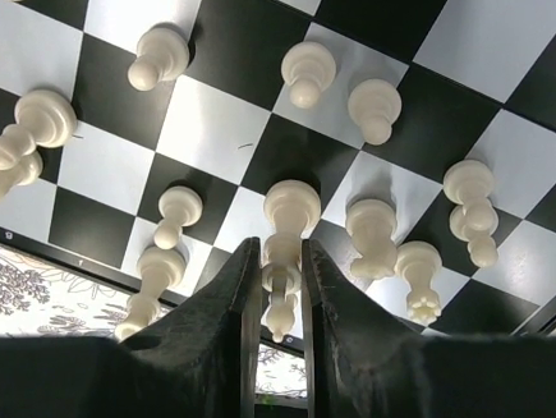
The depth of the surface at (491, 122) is 0.15 m.
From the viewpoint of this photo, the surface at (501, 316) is 0.20 m away.
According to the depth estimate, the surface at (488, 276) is 0.19 m from the camera.
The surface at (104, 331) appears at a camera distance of 0.26 m.
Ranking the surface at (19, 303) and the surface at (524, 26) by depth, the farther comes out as the surface at (19, 303).
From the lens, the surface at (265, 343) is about 0.23 m away.
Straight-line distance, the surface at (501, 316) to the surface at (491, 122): 0.09 m.
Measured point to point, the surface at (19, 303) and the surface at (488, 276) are 0.23 m apart.
